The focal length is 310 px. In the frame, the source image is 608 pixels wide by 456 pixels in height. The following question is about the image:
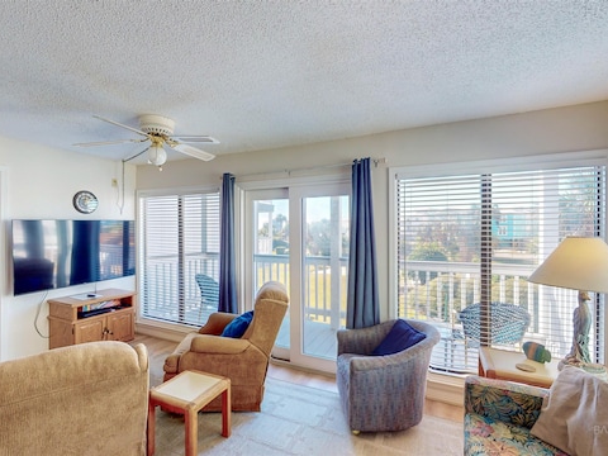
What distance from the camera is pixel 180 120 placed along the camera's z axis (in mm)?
2578

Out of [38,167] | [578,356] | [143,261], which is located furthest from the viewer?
[143,261]

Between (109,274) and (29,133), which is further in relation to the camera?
(109,274)

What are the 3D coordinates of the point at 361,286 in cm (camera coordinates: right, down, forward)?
(53, 55, 291)

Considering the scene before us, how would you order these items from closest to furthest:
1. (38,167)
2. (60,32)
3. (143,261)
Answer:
(60,32) < (38,167) < (143,261)

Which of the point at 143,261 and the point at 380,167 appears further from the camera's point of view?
the point at 143,261

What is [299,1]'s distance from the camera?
125 cm

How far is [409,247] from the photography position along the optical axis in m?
2.93

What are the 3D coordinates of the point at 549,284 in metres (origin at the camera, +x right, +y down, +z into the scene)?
(1.38, 0.32, 1.80)

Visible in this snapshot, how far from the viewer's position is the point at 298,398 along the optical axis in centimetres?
273

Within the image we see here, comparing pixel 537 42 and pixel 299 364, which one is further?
pixel 299 364

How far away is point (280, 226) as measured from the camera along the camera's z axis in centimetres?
352

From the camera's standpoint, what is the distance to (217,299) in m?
3.84

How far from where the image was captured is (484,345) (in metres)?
2.65

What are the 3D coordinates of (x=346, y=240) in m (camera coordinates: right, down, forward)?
(0.44, 0.13, 3.23)

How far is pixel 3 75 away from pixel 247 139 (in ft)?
6.03

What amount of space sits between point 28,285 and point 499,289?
4503mm

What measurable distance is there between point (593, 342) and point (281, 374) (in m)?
2.63

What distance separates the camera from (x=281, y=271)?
139 inches

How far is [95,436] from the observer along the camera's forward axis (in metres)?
1.29

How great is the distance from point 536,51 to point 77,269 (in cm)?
449

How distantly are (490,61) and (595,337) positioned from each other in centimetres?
219

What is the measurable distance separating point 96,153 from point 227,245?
202 cm
